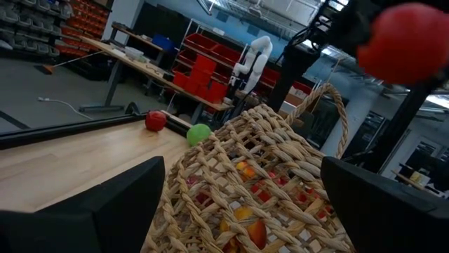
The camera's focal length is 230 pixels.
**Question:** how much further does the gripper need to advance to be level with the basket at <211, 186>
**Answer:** 6.0 centimetres

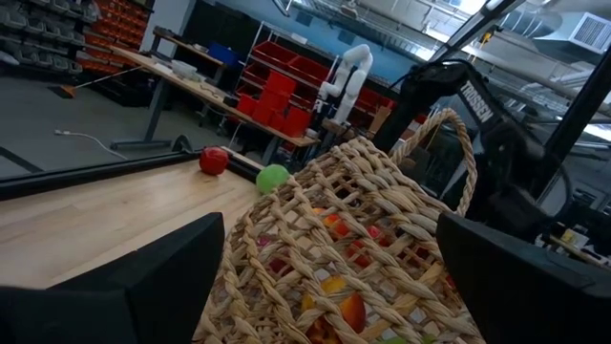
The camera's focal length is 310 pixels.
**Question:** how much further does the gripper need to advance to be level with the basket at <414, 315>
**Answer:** 2.7 centimetres

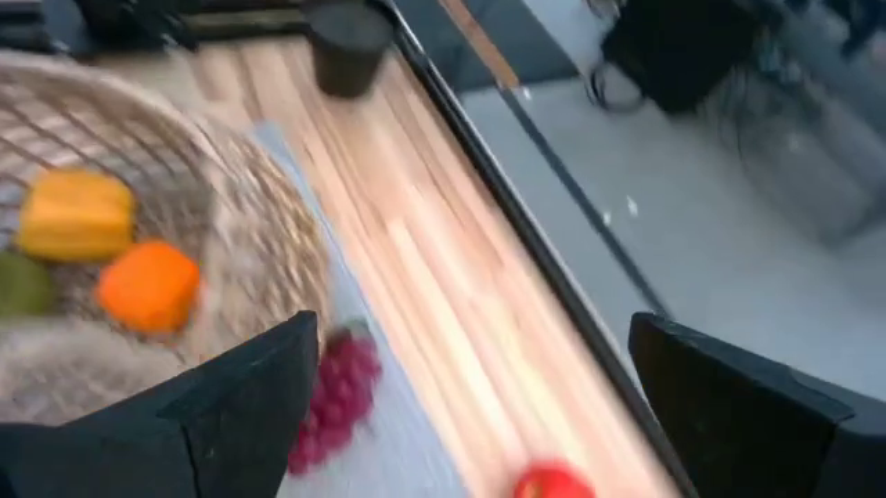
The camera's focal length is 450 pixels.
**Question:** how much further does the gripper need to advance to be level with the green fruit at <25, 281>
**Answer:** 21.4 centimetres

